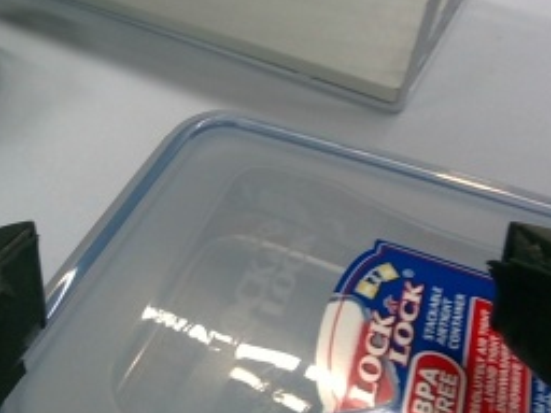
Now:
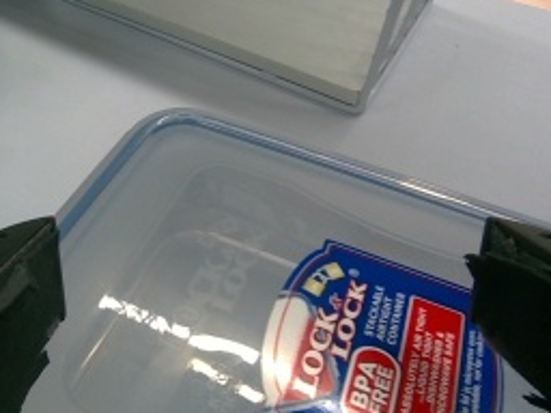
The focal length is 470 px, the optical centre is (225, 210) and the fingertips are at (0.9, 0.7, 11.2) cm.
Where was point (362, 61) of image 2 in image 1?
[400, 57]
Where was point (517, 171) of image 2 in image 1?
out of view
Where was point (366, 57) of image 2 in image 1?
[405, 52]
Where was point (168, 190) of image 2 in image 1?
[210, 194]
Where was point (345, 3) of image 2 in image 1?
out of view
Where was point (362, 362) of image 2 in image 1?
[423, 368]
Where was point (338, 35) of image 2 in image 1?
[373, 32]
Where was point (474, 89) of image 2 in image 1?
[520, 80]
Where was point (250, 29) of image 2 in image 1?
[284, 30]
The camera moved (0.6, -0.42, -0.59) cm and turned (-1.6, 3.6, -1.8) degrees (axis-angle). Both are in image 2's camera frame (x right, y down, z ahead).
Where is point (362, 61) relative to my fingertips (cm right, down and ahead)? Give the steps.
In image 1: (400, 57)
Lens distortion: small, but the point shifts too little to triangulate reliably
Estimated depth ≈ 28.0 cm
Right of the camera = (x - centre x) × depth / focal length = (362 - 225) × 28.0 / 470 = 8.2 cm
Down from the camera = (y - centre y) × depth / focal length = (61 - 210) × 28.0 / 470 = -8.9 cm
Offset = (right, down, depth) - fingertips = (8.2, -8.9, 28.0) - (0.9, 0.7, 11.2) = (7.3, -9.6, 16.8) cm
Between the fingers? no
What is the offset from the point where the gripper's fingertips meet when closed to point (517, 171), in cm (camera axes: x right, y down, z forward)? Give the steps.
In image 1: out of view, so can't triangulate
Estimated depth ≈ 24.9 cm
Right of the camera ≈ 15.7 cm
Down from the camera ≈ -2.1 cm
Offset = (right, down, depth) - fingertips = (15.7, -2.1, 24.9) - (0.9, 0.7, 11.2) = (14.8, -2.8, 13.7) cm
Between the fingers? no
